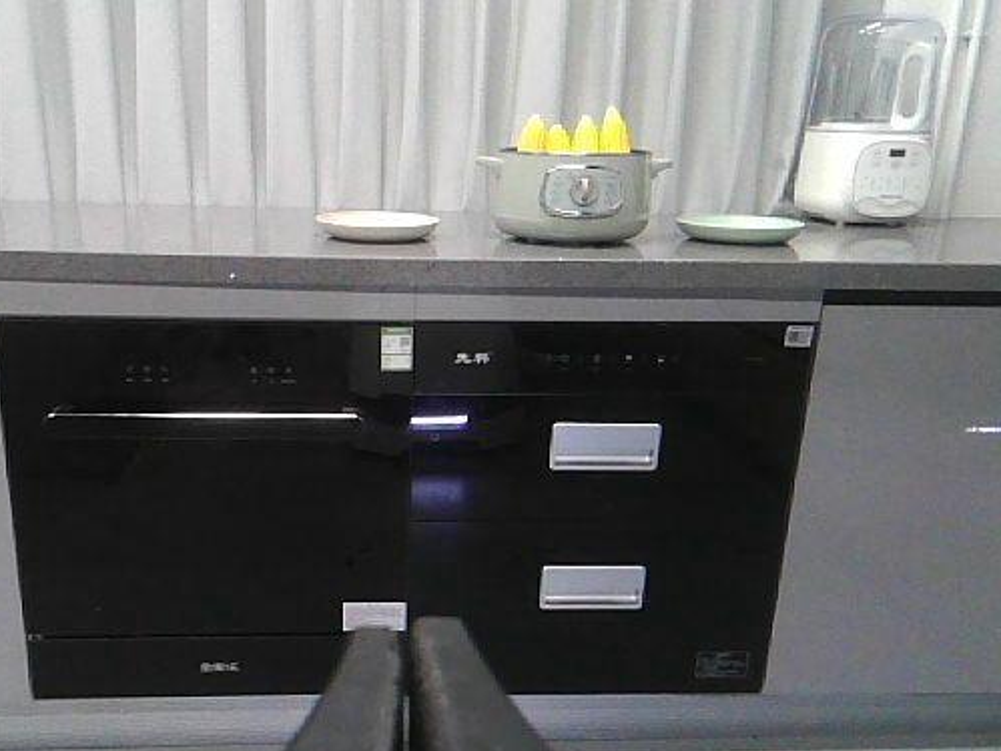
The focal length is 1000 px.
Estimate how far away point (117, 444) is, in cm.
142.3
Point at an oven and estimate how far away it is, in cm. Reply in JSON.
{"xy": [209, 470], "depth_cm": 144.4}
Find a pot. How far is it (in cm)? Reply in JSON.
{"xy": [566, 199], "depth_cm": 143.7}
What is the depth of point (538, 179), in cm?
144.8
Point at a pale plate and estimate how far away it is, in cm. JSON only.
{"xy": [352, 225], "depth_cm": 147.7}
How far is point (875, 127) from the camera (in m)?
1.767
